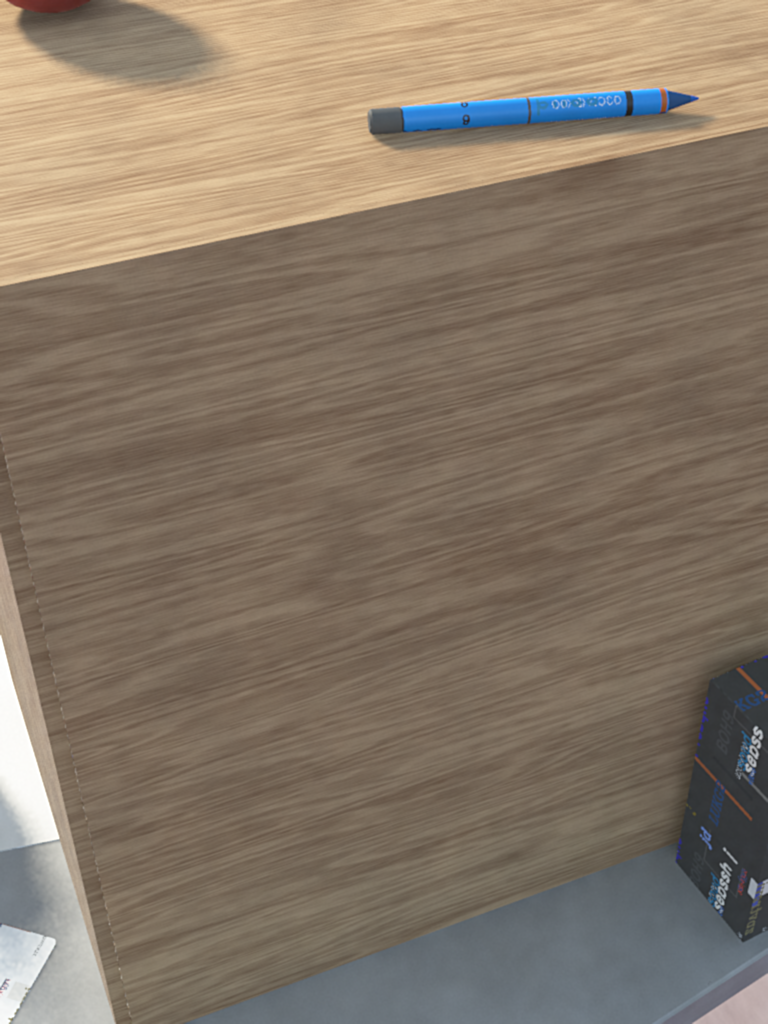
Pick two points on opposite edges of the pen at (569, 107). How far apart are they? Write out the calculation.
Real span ≈ 13.8 cm
Endpoints: (368, 122), (698, 98)
Apparent span = √((698 - 368)² + (122 - 98)²) = 331 px
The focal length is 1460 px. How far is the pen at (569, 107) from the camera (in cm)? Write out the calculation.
Distance from the camera = focal length · real span / apparent span = 1460 · 13.8 / 331 = 60.9 cm
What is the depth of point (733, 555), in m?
0.76
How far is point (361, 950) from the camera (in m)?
0.84
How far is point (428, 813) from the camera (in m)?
0.79
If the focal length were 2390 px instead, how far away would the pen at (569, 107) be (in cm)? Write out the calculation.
Distance from the camera = focal length · real span / apparent span = 2390 · 13.8 / 331 = 99.6 cm
